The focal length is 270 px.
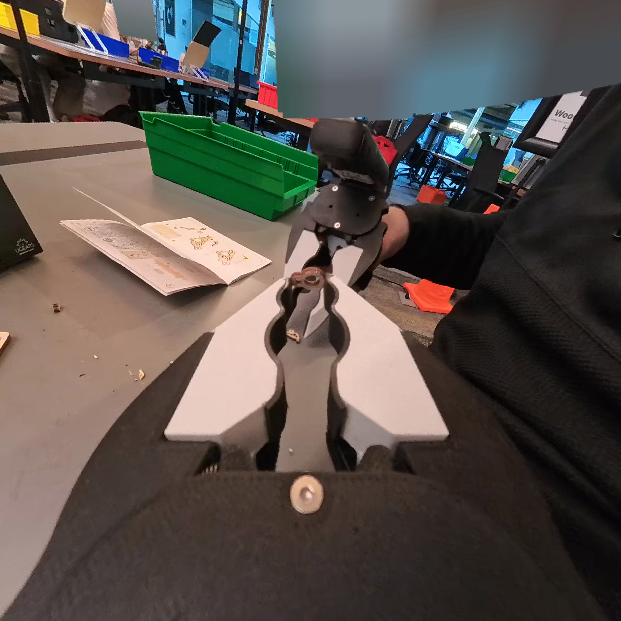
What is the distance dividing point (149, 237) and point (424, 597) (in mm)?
378

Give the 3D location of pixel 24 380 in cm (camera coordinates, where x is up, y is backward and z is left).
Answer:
(-4.7, -18.2, 19.4)

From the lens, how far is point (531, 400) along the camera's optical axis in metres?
0.161

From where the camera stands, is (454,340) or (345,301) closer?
(345,301)

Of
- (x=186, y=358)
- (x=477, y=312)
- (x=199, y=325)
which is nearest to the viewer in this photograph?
(x=186, y=358)

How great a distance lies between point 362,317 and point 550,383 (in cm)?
13.8

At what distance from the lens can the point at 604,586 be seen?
0.124 meters

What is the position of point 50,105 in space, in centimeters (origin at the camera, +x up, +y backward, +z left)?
(159.3, -206.9, 202.3)

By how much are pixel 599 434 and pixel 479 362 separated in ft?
0.235

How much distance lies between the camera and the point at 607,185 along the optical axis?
0.184m

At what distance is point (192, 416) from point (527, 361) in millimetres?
198

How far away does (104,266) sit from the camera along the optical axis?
0.953ft

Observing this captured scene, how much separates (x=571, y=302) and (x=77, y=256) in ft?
1.422

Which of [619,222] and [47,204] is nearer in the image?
[619,222]

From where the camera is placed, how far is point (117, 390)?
19.4 cm

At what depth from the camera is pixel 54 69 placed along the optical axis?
75.49 inches

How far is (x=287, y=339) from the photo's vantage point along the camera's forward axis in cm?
28.1

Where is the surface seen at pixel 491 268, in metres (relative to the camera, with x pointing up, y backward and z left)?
(0.037, -0.239, -0.159)

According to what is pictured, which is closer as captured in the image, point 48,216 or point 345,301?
point 345,301

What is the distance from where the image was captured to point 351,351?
8.6cm

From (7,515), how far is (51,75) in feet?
10.300

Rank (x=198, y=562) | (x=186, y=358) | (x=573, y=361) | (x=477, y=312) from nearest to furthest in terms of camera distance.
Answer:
(x=198, y=562) < (x=186, y=358) < (x=573, y=361) < (x=477, y=312)

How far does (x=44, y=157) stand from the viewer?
0.459 metres
